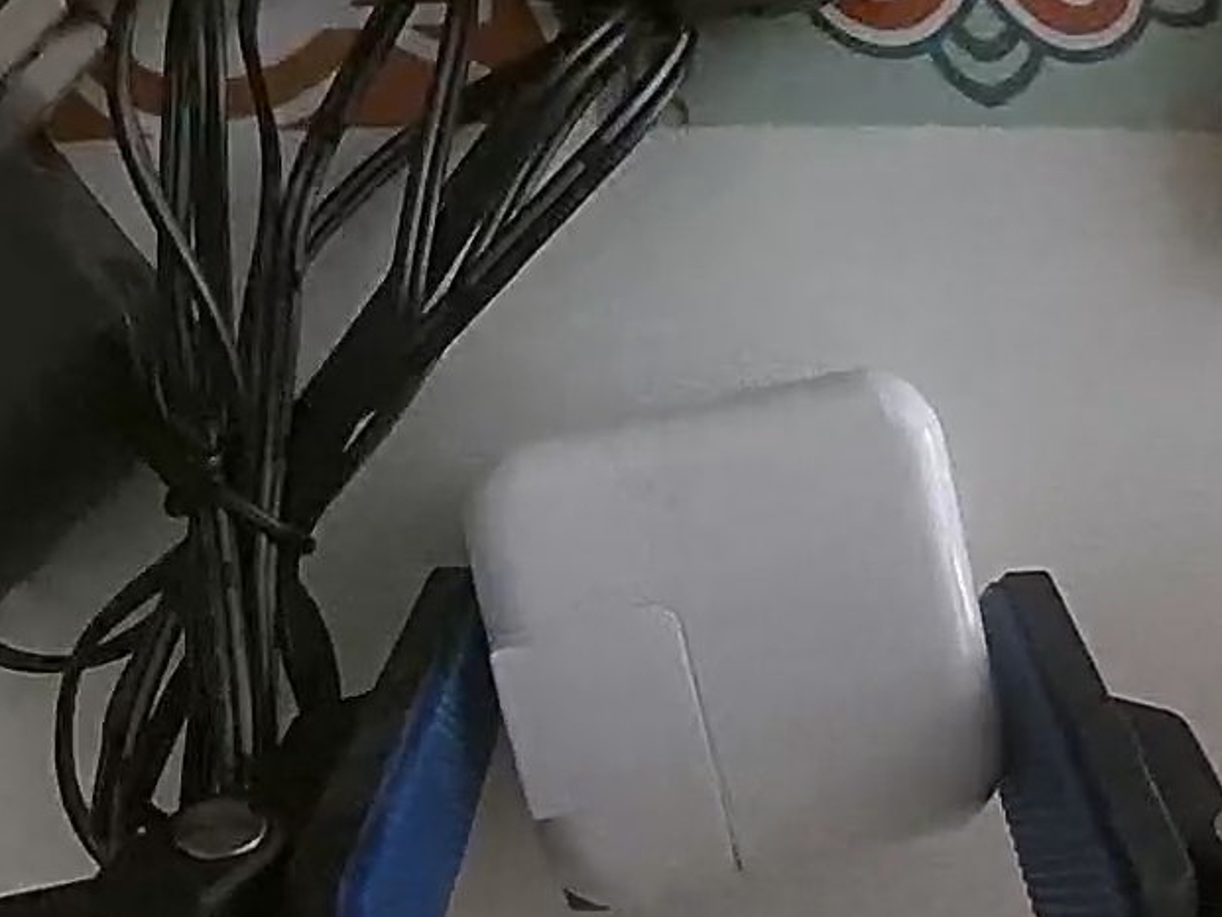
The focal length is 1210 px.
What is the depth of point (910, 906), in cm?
12.8
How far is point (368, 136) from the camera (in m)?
0.131
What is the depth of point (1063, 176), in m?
0.140
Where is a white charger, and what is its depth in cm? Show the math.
Location: (734, 614)
Edge pixels: (500, 696), (973, 582)
Size in the image = √((973 − 500)² + (696 − 582)²) = 487 px
True size ≈ 4.2 cm
Depth = focal length × true size / size in the image = 1210 × 4.2 / 487 = 10.4 cm
